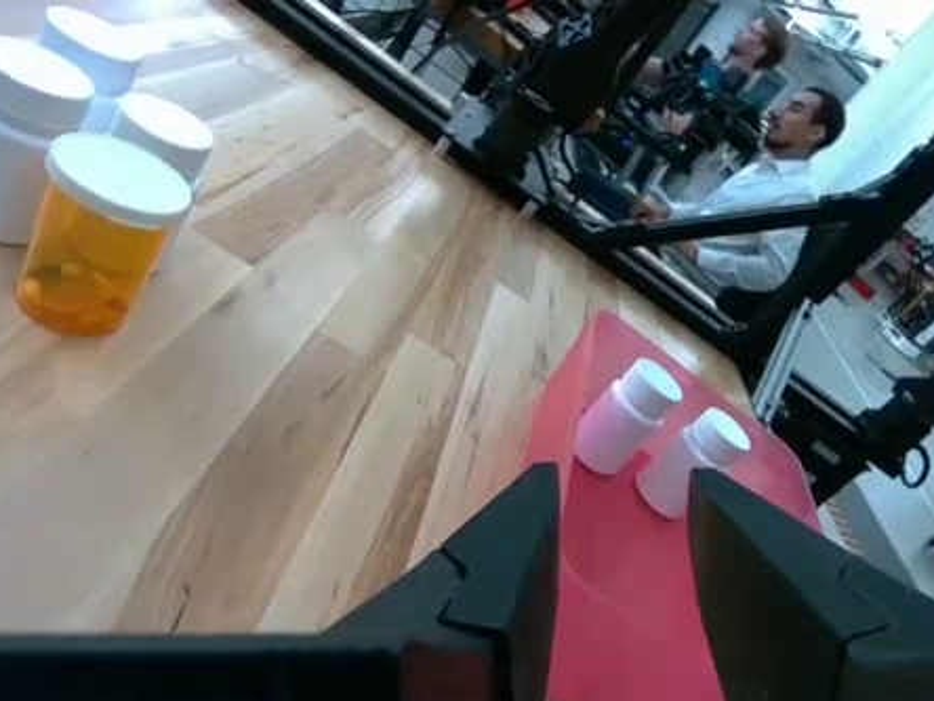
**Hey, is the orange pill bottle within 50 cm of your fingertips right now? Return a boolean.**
true

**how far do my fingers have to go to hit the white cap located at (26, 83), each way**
left: 20.9 cm, up: 7.5 cm, forward: 17.0 cm

